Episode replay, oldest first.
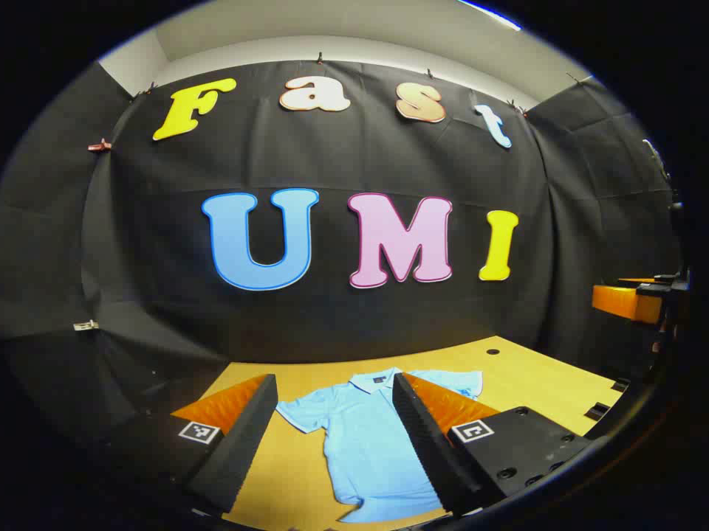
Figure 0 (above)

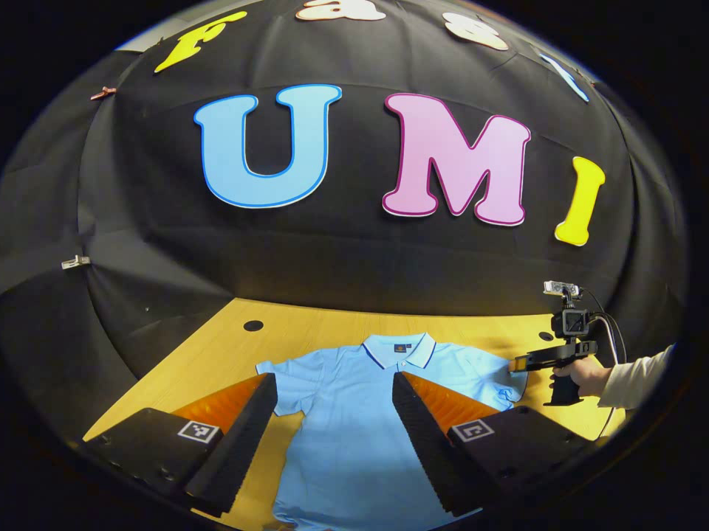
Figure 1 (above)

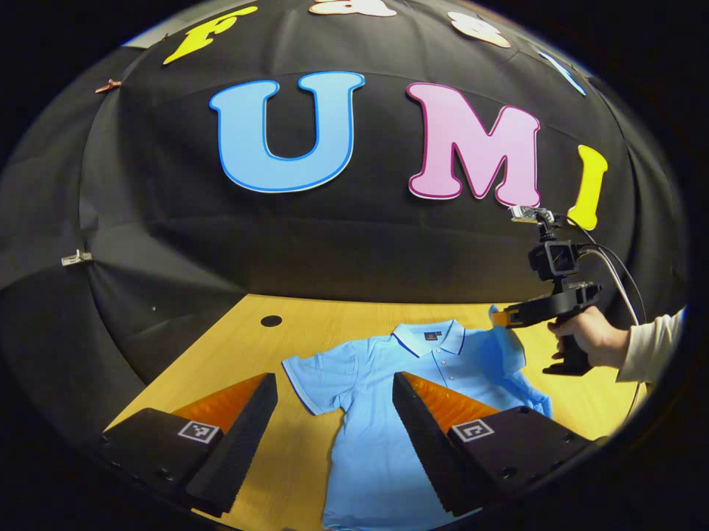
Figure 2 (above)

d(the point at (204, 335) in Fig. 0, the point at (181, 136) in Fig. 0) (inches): 30.2
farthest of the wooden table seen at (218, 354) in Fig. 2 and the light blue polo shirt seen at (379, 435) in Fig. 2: wooden table
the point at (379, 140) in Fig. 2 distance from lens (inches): 15.7
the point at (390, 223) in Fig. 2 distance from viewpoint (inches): 19.5
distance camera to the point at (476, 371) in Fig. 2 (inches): 14.7
